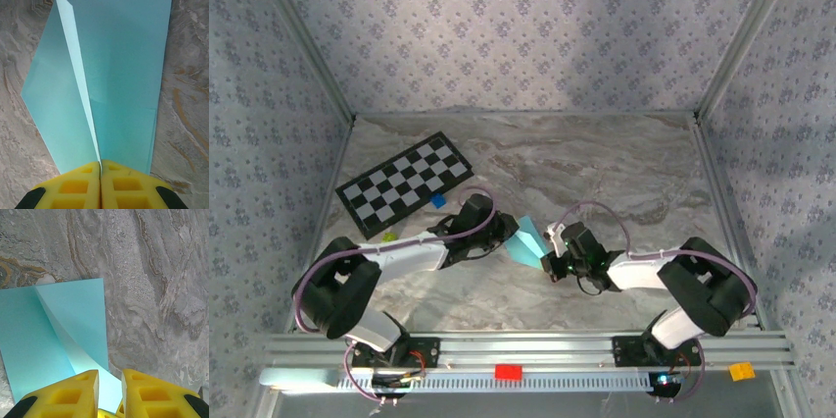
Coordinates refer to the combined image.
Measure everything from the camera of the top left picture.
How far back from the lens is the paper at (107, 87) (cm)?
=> 10.8 centimetres
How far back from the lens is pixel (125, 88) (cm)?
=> 10.4 centimetres
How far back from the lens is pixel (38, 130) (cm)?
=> 11.7 centimetres
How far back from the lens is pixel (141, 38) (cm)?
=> 11.0 centimetres
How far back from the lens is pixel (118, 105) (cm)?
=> 10.2 centimetres
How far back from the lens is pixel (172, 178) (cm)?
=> 8.6 centimetres
